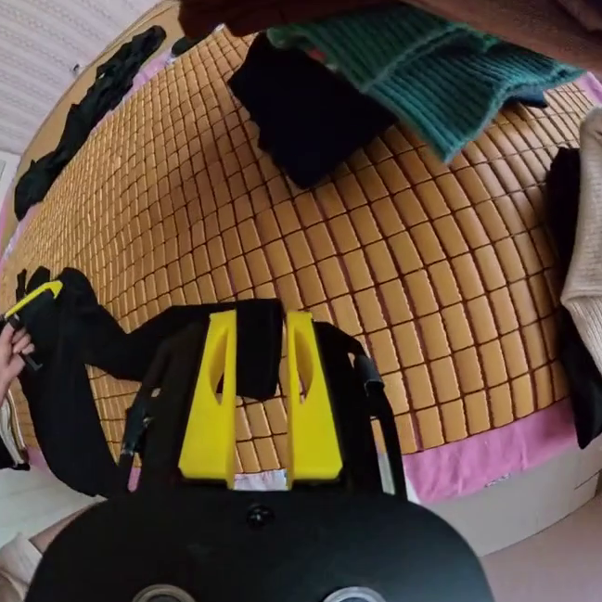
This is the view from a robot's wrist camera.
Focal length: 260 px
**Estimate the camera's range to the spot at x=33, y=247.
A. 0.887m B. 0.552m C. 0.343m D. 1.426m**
B.

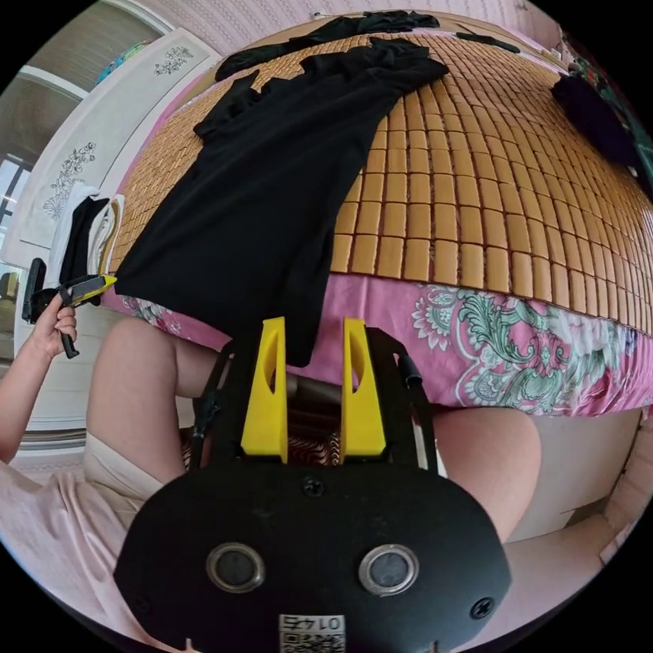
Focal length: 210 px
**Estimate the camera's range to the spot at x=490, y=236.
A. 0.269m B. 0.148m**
B.

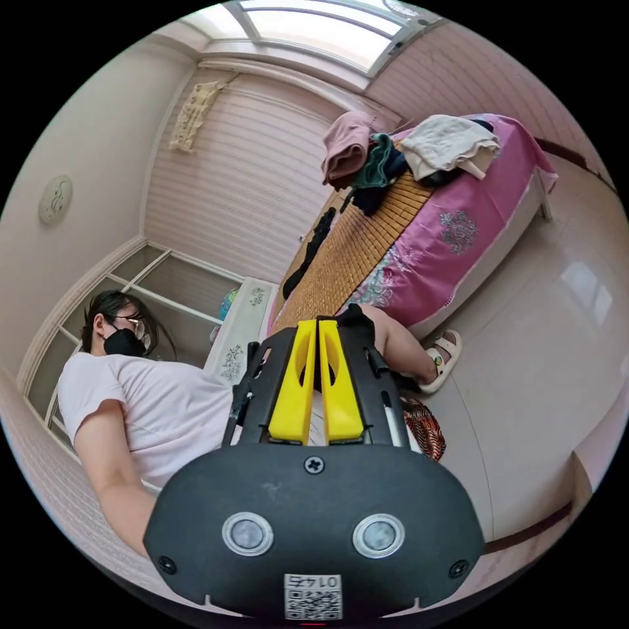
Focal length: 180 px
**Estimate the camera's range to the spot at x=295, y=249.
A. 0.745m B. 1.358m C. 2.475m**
C.

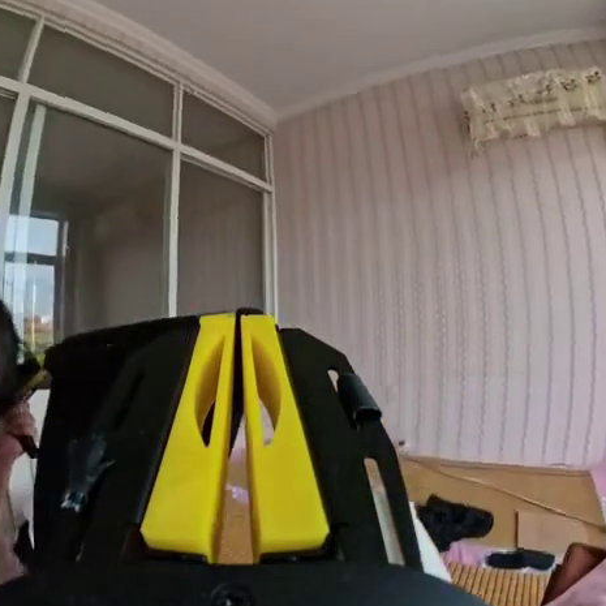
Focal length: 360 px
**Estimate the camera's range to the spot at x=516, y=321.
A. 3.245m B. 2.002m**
B.

